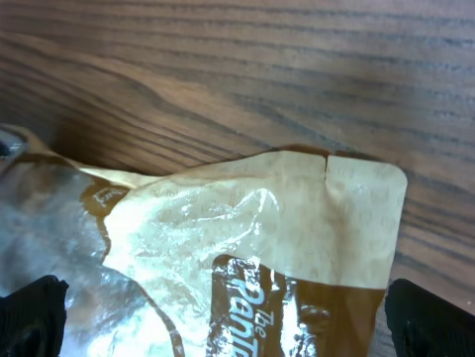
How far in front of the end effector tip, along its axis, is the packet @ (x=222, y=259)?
Still 33 millimeters.
